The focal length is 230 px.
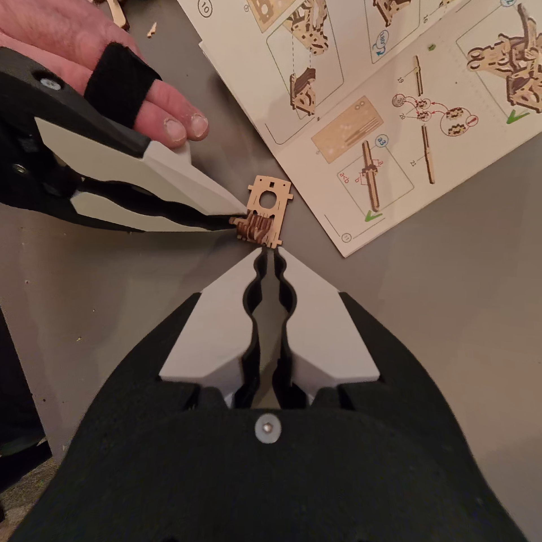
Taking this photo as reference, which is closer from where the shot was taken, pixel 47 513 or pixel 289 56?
pixel 47 513

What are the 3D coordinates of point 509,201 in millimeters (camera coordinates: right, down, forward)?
(141, -41, 134)

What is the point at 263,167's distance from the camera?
0.167 metres

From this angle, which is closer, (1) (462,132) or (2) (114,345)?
(1) (462,132)

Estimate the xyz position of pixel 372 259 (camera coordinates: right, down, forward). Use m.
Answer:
(0.068, -0.007, 0.152)

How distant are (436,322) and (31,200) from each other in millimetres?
255

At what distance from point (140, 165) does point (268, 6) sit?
0.102m

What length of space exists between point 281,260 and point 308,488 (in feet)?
0.295

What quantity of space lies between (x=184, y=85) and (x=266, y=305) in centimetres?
18.4

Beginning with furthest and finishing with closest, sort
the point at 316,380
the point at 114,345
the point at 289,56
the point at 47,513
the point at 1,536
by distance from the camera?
the point at 1,536 → the point at 114,345 → the point at 289,56 → the point at 316,380 → the point at 47,513

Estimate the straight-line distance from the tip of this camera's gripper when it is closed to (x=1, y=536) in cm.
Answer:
226.7

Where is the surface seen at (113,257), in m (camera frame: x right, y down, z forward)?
(-0.137, -0.012, 0.198)

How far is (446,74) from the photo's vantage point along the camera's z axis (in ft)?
0.449

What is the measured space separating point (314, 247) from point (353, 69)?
0.114 meters

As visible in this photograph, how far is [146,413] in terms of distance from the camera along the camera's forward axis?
55 mm

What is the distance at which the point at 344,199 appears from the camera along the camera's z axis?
0.154 metres

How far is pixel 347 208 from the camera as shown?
0.154m

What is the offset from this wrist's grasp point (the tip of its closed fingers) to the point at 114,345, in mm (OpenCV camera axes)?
(-137, 80, 47)

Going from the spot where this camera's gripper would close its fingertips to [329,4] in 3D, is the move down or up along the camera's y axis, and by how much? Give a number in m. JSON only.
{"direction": "up", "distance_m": 0.124}

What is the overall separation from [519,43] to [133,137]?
0.710 feet

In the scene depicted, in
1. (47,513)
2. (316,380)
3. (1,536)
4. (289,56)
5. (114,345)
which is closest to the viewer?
(47,513)

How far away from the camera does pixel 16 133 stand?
10.2 cm

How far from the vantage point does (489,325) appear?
0.137 metres

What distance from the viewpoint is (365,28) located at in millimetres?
129

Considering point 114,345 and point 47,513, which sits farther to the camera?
point 114,345

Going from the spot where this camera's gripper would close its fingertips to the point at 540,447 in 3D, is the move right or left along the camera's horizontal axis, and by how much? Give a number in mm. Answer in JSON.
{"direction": "right", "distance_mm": 156}

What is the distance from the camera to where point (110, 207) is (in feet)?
0.447
